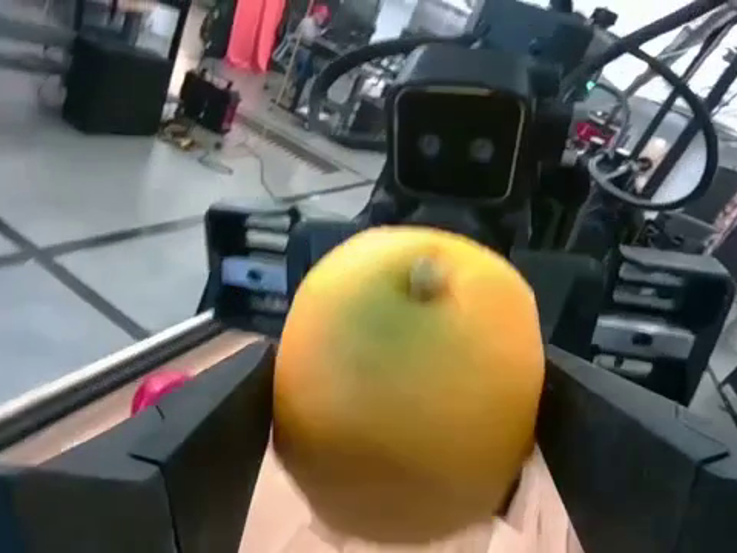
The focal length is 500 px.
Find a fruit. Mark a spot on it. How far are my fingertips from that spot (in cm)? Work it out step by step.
Where the fingertips would meet: at (405, 367), depth ≈ 11.0 cm
Fruit: at (409, 366), depth ≈ 8.1 cm
Forward = object depth − fingertip depth = 8.1 − 11.0 = -2.9 cm
Right of the fingertips ≈ -0.2 cm
Down from the fingertips ≈ -0.5 cm
Straight-line distance = √(forward² + right² + down²) = √((-2.9)² + (-0.2)² + (-0.5)²) = 2.9 cm
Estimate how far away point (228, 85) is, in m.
4.10
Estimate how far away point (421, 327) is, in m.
0.08
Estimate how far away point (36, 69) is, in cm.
321.0
